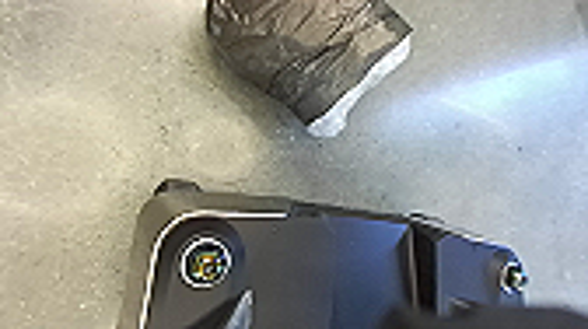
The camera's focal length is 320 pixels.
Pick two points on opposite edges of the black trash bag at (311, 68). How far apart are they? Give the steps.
Physical size: about 28.1 cm
Edges: (232, 68), (393, 68)
Apparent size = 393 - 232 = 161 px
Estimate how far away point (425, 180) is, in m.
0.922
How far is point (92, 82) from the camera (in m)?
0.581
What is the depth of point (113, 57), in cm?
59.3
